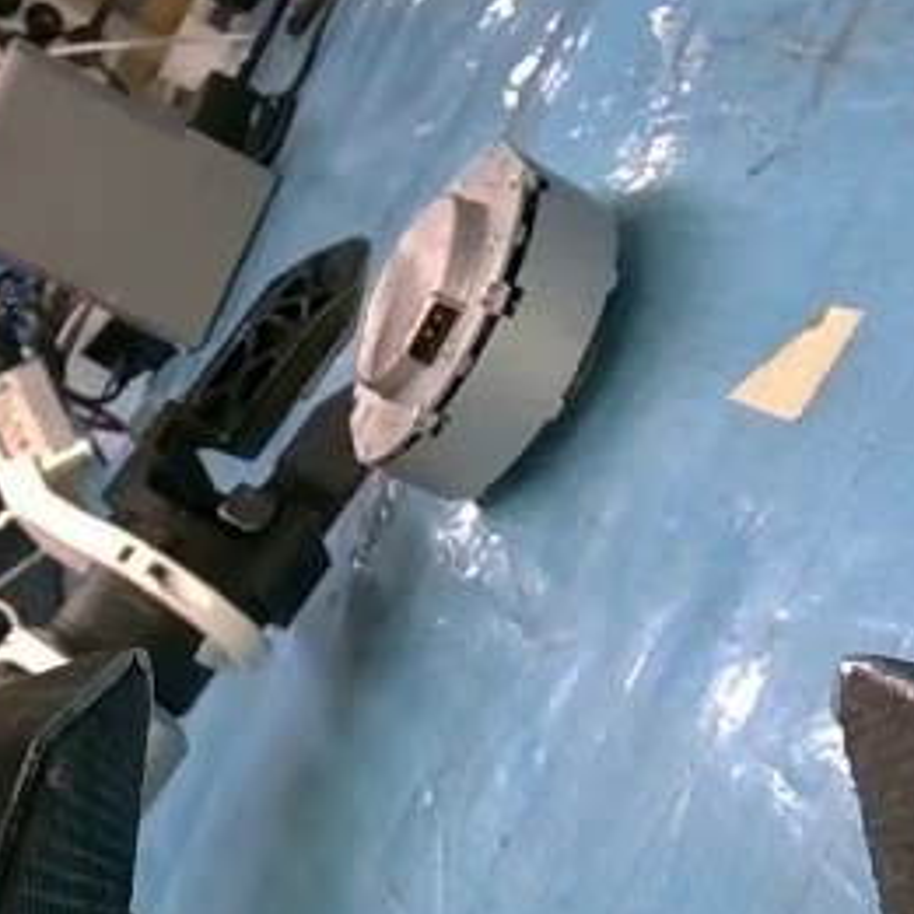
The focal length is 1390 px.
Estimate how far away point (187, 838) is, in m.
0.475
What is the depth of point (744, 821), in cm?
22.4
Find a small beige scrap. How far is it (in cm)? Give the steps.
Location: (779, 390)
Endpoints: (761, 408), (860, 309)
Size in pixels = √((860 − 761)² + (408 − 309)²) = 140 px
True size ≈ 2.6 cm
Depth = focal length × true size / size in pixels = 1390 × 2.6 / 140 = 25.8 cm
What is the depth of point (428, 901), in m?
0.308
